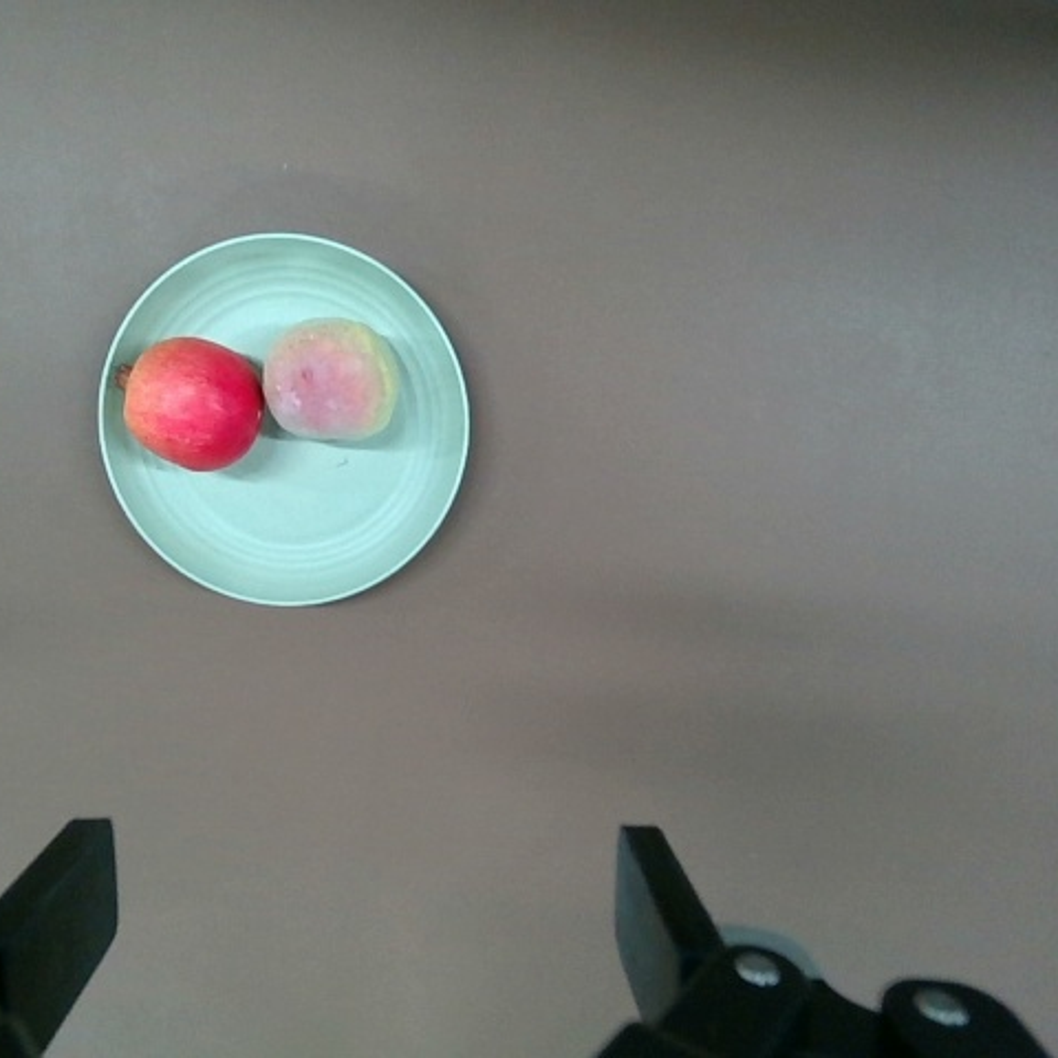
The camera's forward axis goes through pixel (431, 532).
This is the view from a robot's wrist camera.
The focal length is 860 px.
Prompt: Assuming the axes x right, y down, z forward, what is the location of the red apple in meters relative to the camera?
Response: [-0.133, -0.073, 0.477]

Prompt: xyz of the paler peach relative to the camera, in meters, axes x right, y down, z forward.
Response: [-0.056, -0.084, 0.478]

